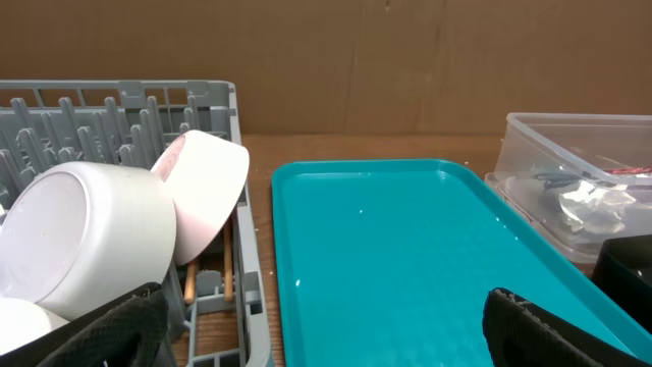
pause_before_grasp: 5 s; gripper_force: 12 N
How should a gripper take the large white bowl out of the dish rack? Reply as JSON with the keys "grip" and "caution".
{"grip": "pinch the rim gently but firmly", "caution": "lift slowly so it doesn't knock the dishes next to it"}
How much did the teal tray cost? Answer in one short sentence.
I can't tell the tray's price from a photo.
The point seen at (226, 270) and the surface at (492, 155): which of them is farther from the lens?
The surface at (492, 155).
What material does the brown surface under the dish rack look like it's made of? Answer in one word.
Wood
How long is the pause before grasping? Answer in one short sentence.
The pause before grasping is 5 s.
